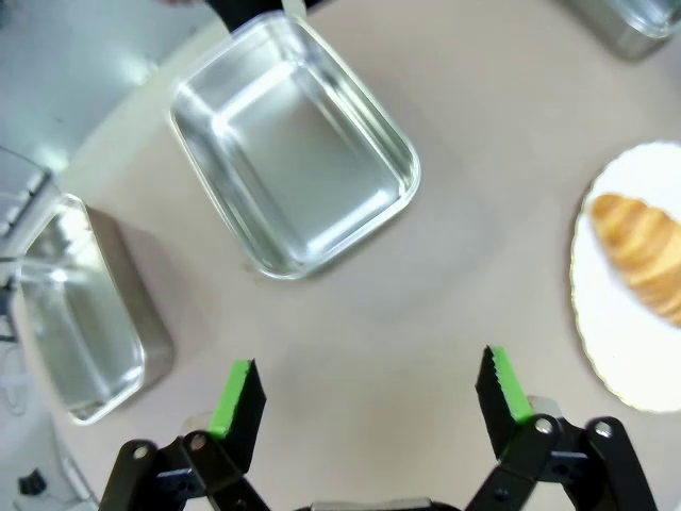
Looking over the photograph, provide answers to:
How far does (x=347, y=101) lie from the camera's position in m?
0.294

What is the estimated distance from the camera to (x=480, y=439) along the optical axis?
26.3 centimetres

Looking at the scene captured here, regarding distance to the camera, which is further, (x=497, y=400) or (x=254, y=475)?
(x=254, y=475)

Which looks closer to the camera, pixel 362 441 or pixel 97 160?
pixel 362 441

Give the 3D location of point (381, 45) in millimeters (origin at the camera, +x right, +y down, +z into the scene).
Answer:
(35, -189, 301)

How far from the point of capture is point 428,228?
0.283m

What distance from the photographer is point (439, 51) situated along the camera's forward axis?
0.292 m

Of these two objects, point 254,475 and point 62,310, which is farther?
point 62,310

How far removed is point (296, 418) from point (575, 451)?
241 mm

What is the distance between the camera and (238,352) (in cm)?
30.1

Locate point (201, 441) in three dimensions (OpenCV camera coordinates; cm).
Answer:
(-3.7, 4.8, 9.2)

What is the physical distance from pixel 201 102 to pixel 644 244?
0.356m

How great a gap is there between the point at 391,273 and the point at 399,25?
22.2cm

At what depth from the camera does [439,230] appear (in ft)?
0.924

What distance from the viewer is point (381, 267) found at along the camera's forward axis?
0.287m

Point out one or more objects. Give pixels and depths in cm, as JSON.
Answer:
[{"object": "bread", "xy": [637, 249], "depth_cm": 21.4}]

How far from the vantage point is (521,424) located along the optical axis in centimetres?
9.3

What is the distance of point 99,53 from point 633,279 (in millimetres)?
2254
